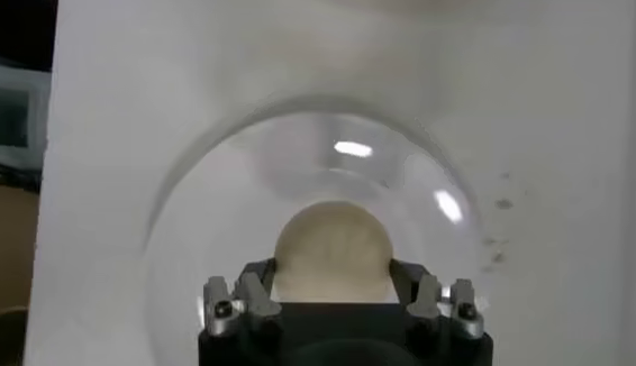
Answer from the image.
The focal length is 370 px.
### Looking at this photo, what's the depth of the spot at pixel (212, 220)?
The spot at pixel (212, 220) sits about 33.1 cm away.

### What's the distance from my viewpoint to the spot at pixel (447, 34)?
The depth is 36.6 cm.

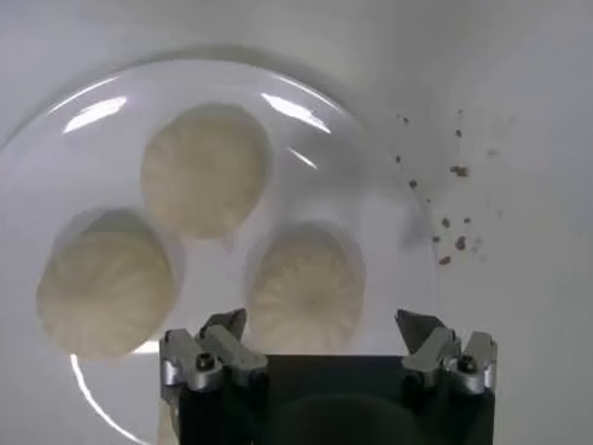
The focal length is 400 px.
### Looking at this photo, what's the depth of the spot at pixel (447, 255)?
The spot at pixel (447, 255) sits about 29.0 cm away.

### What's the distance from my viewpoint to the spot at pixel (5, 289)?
The depth is 25.8 cm.

